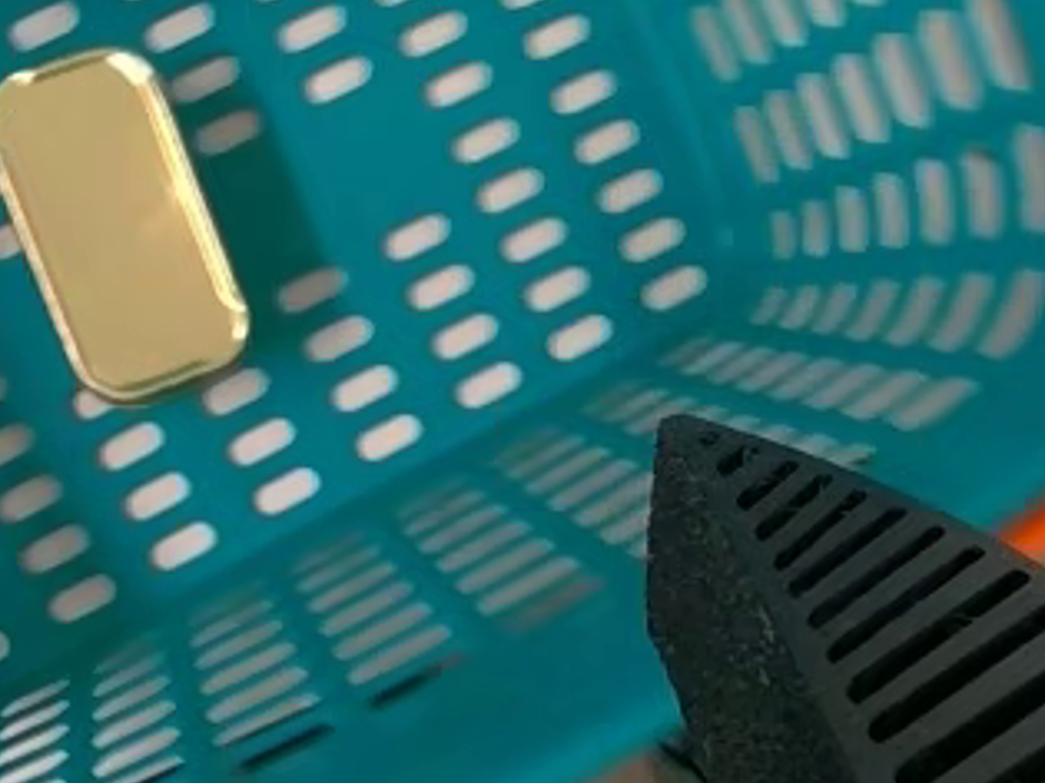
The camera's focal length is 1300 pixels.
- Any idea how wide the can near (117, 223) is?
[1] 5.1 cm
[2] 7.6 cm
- 1
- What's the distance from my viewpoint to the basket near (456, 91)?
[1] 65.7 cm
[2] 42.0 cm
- 2
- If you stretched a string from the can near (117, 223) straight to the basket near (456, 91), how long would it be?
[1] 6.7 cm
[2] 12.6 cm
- 2
